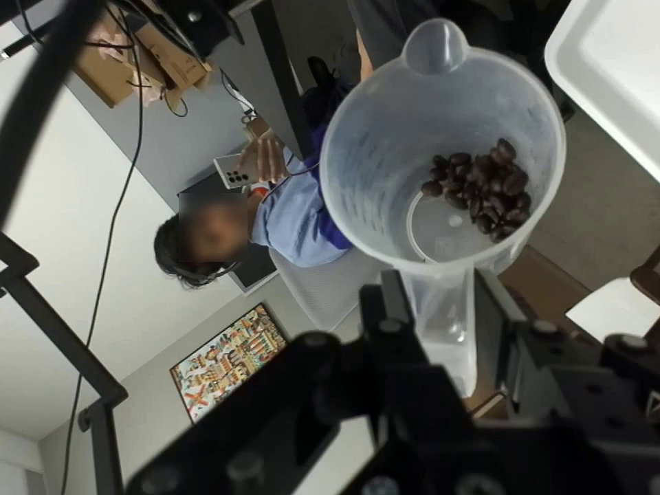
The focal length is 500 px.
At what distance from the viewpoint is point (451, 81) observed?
18.5 cm

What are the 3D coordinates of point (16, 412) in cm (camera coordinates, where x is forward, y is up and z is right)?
(321.6, -103.6, -197.1)

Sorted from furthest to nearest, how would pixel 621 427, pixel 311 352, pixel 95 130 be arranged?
pixel 95 130
pixel 311 352
pixel 621 427

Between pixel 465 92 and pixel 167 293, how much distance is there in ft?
10.820

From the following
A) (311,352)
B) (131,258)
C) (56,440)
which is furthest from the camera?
(56,440)

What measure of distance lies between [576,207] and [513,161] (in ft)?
6.406

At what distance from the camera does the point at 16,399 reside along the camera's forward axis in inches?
124.43

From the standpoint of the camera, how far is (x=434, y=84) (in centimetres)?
18.8

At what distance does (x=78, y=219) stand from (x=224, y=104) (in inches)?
40.74

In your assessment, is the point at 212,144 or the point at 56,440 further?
the point at 56,440

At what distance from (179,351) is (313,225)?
8.481 feet

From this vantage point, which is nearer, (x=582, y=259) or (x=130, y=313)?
(x=582, y=259)

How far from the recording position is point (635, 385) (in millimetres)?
112

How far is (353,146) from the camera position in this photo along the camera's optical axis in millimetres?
196

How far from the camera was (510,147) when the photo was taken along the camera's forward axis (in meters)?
0.198

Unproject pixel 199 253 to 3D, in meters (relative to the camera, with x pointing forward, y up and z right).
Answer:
(1.394, -0.016, -0.359)

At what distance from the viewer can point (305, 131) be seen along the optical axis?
0.418 meters

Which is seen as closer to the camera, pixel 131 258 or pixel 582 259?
pixel 582 259

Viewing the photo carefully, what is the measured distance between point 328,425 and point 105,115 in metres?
2.492

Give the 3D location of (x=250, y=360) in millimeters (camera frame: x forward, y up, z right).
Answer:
(3307, -740, -518)

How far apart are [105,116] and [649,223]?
2237mm

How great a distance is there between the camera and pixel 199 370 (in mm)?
3395

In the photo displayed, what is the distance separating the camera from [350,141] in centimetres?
19.4
